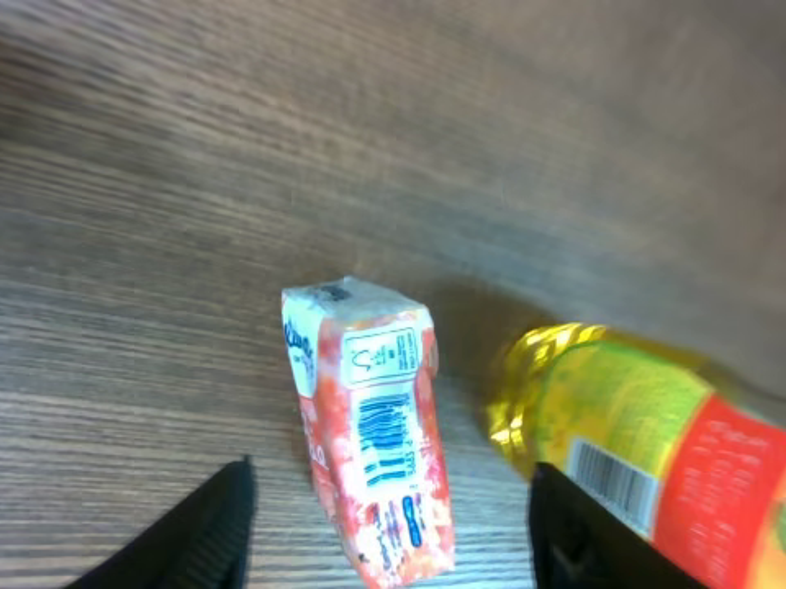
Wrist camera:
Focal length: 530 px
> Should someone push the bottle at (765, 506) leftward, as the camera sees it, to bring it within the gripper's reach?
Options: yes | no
yes
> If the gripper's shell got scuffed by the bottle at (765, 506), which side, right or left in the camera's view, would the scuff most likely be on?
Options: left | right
right
